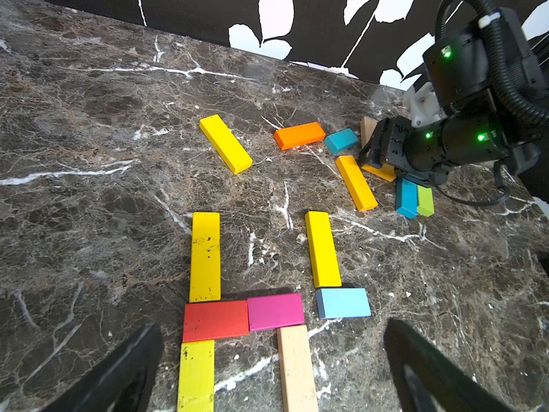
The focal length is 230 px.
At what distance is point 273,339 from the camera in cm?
24.3

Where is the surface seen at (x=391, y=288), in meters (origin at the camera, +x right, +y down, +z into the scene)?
(0.157, 0.103, 0.317)

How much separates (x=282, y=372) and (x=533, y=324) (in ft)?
1.359

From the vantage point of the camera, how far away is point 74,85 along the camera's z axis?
0.300 m

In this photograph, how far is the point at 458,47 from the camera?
0.712ft

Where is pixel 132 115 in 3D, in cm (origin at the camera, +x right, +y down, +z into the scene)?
(-19.4, -11.5, 30.7)

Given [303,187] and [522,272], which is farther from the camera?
[522,272]

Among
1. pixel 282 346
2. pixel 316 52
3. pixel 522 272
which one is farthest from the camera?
pixel 316 52

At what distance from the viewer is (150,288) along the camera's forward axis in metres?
0.227

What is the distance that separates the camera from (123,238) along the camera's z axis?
0.782ft

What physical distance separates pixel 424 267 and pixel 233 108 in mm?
374

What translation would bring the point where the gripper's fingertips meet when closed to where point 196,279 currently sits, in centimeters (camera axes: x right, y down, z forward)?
(-7.6, 2.0, 13.4)

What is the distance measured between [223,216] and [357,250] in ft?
0.620

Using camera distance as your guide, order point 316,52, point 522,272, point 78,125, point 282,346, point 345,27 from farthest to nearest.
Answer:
1. point 316,52
2. point 345,27
3. point 522,272
4. point 78,125
5. point 282,346

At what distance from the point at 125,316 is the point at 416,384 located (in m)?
0.229

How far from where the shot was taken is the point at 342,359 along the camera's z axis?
256 mm

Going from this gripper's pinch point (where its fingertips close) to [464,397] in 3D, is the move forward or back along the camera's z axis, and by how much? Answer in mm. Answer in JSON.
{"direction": "back", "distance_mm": 36}

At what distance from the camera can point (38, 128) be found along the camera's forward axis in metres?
0.260

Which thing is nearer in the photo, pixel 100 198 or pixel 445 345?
pixel 100 198

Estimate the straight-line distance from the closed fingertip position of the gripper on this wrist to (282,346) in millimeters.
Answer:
157

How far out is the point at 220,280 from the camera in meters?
0.238

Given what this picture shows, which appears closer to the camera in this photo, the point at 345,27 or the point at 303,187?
the point at 303,187

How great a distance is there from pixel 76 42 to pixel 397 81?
0.692 meters

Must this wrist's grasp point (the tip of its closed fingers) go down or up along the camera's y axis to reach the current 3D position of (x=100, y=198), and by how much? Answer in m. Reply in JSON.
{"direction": "up", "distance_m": 0.056}

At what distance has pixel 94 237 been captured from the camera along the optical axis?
9.08 inches

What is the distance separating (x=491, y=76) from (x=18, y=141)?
0.485 metres

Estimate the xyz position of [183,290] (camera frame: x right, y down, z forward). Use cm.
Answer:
(-9.3, 8.0, 23.5)
